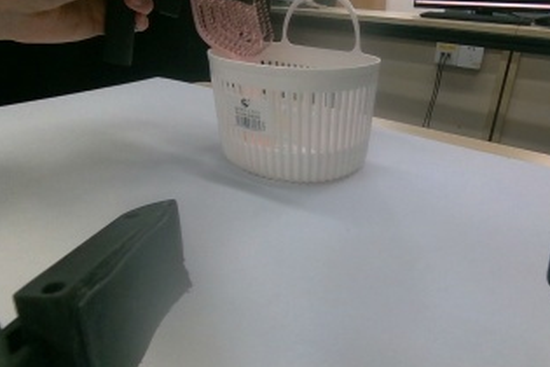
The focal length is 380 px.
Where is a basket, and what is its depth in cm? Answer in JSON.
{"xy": [294, 93], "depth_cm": 29.2}
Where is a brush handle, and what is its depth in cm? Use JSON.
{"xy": [119, 16], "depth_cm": 33.7}
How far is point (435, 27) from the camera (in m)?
1.363
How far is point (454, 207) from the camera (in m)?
0.312
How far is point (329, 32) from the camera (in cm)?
160.3
